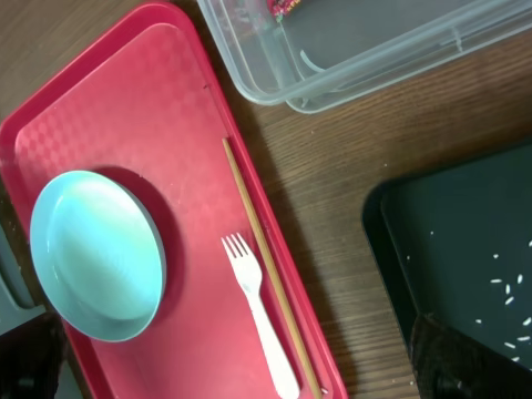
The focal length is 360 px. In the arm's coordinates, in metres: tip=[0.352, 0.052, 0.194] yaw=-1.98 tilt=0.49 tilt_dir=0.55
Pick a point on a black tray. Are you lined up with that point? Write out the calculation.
Black tray: pixel (470, 203)
Spot straight below the gripper: (343, 205)
Offset right in the image ≈ 0.083 m
Offset up in the image ≈ 0.009 m
Image right, in the arm's axes = (cos(yaw), sin(yaw)) = (cos(-1.98), sin(-1.98)) = (-0.398, -0.917)
Image up, in the arm's axes = (-sin(yaw), cos(yaw)) = (0.917, -0.398)
Move = offset right × image right + offset up × image up = 0.083 × (-0.398, -0.917) + 0.009 × (0.917, -0.398) = (-0.025, -0.080) m
New position = tip + move = (0.352, 0.052) + (-0.025, -0.080) = (0.327, -0.028) m
Length of the move = √((-0.025)² + (-0.080)²) = 0.084 m
Lined up (within 0.02 m)? 0.084 ≥ 0.02, so no
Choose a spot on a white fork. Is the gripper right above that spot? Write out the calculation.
White fork: pixel (244, 262)
Spot straight below the gripper: (343, 205)
Offset right in the image ≈ -0.081 m
Offset up in the image ≈ -0.055 m
Image right, in the arm's axes = (cos(yaw), sin(yaw)) = (cos(-1.98), sin(-1.98)) = (-0.398, -0.917)
Image up, in the arm's axes = (-sin(yaw), cos(yaw)) = (0.917, -0.398)
Move = offset right × image right + offset up × image up = -0.081 × (-0.398, -0.917) + (-0.055) × (0.917, -0.398) = (-0.018, 0.096) m
New position = tip + move = (0.352, 0.052) + (-0.018, 0.096) = (0.334, 0.148) m
Length of the move = √((-0.018)² + 0.096²) = 0.098 m
Lined up (within 0.02 m)? 0.098 ≥ 0.02, so no
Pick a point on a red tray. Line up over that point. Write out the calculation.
Red tray: pixel (128, 120)
Spot straight below the gripper: (343, 205)
Offset right in the image ≈ -0.207 m
Offset up in the image ≈ 0.070 m
Image right, in the arm's axes = (cos(yaw), sin(yaw)) = (cos(-1.98), sin(-1.98)) = (-0.398, -0.917)
Image up, in the arm's axes = (-sin(yaw), cos(yaw)) = (0.917, -0.398)
Move = offset right × image right + offset up × image up = -0.207 × (-0.398, -0.917) + 0.070 × (0.917, -0.398) = (0.147, 0.162) m
New position = tip + move = (0.352, 0.052) + (0.147, 0.162) = (0.499, 0.214) m
Length of the move = √(0.147² + 0.162²) = 0.219 m
Lined up before the move (within 0.02 m)? 0.219 ≥ 0.02, so no
